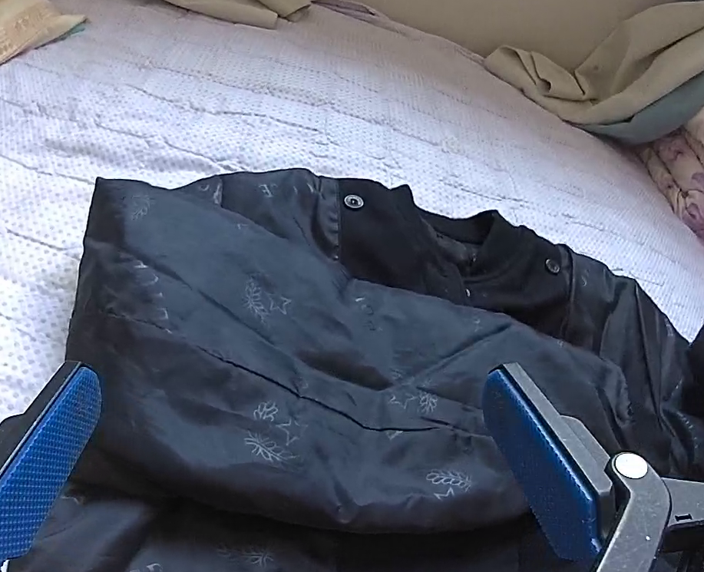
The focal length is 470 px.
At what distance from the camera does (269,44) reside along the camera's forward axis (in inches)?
22.13

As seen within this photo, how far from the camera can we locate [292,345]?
24.8cm

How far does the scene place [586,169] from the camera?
64.0 cm

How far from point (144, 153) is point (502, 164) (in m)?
0.420

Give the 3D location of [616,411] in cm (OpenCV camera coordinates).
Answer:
(18.8, 9.2, 28.9)

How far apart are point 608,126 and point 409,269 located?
63.5 centimetres

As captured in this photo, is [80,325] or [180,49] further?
[180,49]

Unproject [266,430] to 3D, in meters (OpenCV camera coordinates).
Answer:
(-0.037, 0.066, 0.204)

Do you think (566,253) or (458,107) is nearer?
(566,253)

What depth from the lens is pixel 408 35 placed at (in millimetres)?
780

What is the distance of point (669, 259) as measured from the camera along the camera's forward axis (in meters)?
0.550

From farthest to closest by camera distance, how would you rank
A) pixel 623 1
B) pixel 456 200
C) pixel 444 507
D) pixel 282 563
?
pixel 623 1 > pixel 456 200 > pixel 444 507 > pixel 282 563

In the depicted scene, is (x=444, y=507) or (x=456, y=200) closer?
(x=444, y=507)

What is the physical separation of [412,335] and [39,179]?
1.016 feet

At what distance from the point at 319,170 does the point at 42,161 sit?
0.251 meters

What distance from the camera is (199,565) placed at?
169mm

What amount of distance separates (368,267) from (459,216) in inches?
6.54

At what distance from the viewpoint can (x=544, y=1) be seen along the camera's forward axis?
0.760 m

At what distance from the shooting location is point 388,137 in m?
0.507

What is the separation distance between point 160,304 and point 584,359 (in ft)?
0.923

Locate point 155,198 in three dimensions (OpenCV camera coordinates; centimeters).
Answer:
(-11.2, -4.9, 25.0)

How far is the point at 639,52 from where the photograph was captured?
720 mm

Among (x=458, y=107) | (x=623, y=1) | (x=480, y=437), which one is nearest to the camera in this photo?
(x=480, y=437)
